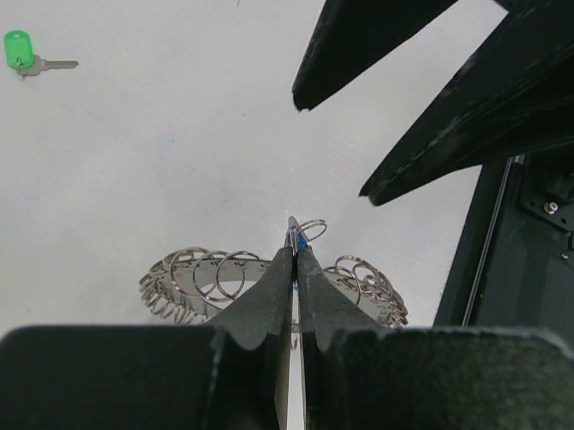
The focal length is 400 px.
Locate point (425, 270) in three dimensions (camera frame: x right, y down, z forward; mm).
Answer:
(137, 54, 382)

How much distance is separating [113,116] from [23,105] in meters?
0.079

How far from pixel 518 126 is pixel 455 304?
0.299 meters

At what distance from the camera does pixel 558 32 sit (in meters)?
0.079

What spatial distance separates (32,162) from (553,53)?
387 millimetres

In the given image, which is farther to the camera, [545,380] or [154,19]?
[154,19]

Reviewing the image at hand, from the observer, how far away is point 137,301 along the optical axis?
1.056ft

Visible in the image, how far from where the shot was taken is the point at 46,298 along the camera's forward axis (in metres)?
0.310

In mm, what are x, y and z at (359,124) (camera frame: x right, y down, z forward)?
(81, -100, 434)

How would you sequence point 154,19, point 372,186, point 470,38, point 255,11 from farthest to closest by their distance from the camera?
point 470,38 > point 255,11 > point 154,19 > point 372,186

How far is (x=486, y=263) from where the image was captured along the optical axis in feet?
1.321

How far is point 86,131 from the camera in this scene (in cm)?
36.9

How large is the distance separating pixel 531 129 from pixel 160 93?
360 mm

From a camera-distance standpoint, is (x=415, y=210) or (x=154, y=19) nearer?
(x=415, y=210)

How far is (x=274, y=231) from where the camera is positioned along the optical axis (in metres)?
0.368

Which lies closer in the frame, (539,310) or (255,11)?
(539,310)

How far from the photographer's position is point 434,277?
0.381 m

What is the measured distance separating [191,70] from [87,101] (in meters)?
0.107

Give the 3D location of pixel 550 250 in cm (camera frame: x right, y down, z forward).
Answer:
(28.6, 3.8, 41.5)

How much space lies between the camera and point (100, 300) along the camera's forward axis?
1.040 feet

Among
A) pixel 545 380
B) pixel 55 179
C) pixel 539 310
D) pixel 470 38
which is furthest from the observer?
pixel 470 38

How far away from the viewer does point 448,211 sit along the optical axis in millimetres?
413

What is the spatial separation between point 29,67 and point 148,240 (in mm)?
210
